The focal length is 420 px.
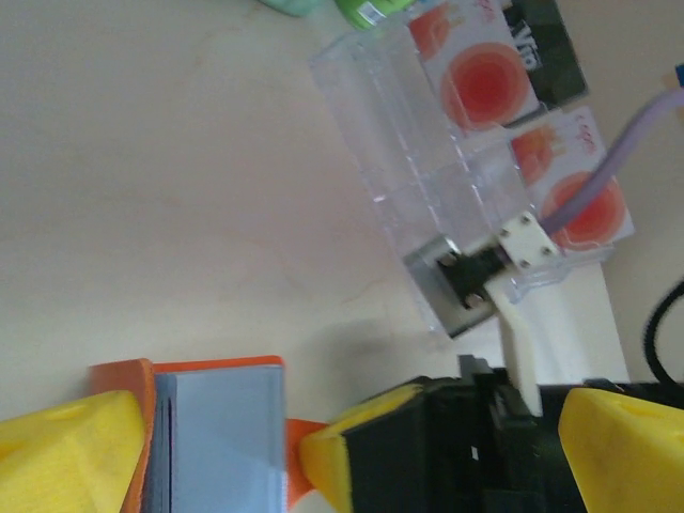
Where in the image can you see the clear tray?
(401,140)

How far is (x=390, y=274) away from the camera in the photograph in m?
0.276

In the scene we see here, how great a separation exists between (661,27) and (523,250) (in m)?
0.654

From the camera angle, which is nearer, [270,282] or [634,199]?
[270,282]

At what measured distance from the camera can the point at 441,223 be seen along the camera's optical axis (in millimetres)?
293

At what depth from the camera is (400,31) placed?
27.5cm

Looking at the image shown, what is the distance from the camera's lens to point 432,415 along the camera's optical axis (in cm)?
16.7

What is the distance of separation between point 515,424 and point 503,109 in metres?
0.208

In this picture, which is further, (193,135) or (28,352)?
(193,135)

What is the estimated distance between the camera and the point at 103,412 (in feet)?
0.268

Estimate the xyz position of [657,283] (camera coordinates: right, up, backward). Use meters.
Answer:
(0.446, -0.039, -0.589)

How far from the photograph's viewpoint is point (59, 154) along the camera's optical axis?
0.162m

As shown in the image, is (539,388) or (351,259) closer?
(539,388)

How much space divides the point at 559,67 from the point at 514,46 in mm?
32

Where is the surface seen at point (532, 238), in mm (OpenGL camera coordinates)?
(72, 6, -158)

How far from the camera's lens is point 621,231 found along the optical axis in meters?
0.282

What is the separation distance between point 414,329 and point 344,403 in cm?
7.6

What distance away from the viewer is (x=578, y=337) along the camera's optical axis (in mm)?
479
